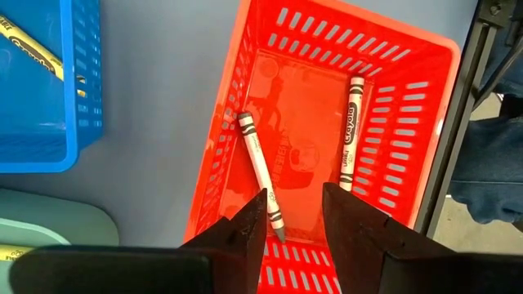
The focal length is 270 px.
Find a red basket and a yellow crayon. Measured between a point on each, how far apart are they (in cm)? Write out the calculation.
Red basket: at (307, 42), depth ≈ 15.4 cm
Yellow crayon: at (13, 36), depth ≈ 14.6 cm
Offset in the image plane ≈ 16.4 cm
Depth offset = 15.4 − 14.6 = 0.8 cm
Distance = √(offset in the image plane² + depth offset²) = √(16.4² + 0.8²) = 16.4 cm
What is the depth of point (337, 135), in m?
0.19
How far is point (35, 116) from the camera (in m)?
0.16
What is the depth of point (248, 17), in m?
0.12
